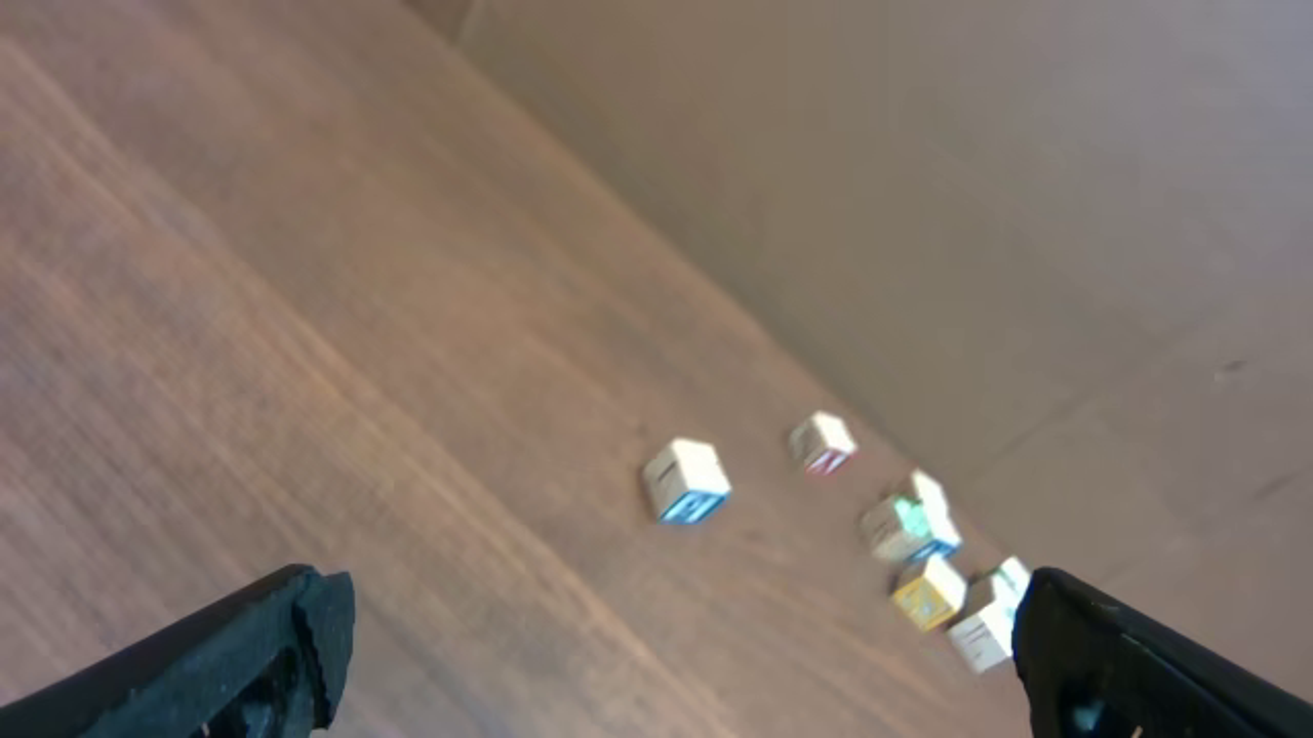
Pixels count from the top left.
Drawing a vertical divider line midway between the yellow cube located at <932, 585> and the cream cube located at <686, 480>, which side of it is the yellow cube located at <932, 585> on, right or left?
Right.

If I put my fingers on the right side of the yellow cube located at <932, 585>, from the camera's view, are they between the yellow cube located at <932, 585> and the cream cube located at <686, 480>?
No.

